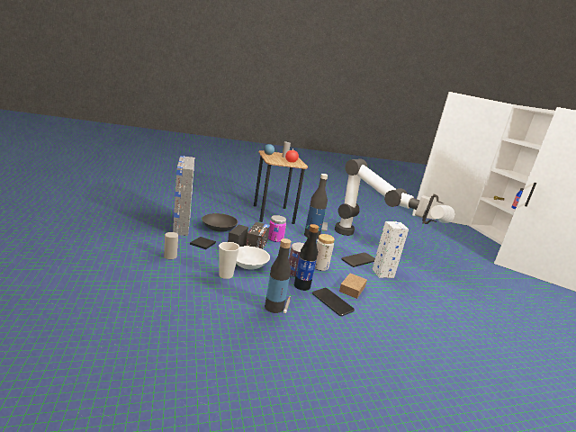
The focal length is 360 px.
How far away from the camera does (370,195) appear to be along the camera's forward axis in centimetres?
257.1

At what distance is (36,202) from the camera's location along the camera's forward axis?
1.58m

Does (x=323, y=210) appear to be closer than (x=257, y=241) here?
No

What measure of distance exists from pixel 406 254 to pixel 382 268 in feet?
1.10

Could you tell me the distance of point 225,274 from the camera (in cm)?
124.8

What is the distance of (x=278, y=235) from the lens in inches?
62.11

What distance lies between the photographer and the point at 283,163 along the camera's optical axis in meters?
1.70

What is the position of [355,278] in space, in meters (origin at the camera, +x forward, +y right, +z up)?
(1.330, 0.248, -0.230)

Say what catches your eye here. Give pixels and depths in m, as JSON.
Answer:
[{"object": "bowl", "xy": [252, 257], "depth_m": 1.408}, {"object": "jar", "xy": [276, 228], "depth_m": 1.564}, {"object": "phone", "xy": [333, 301], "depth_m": 1.208}, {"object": "box", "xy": [353, 285], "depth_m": 1.279}]

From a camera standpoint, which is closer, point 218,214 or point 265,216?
point 218,214

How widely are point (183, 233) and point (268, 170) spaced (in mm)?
474

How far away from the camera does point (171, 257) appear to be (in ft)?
4.32

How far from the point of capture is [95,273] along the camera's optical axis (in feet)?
3.85

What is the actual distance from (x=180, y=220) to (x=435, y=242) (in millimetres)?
1292

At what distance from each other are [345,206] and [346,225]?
0.10 metres

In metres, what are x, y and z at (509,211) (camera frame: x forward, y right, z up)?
(2.002, 1.262, 0.028)

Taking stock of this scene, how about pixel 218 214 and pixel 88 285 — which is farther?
pixel 218 214

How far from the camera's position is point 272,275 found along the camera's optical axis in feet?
3.55
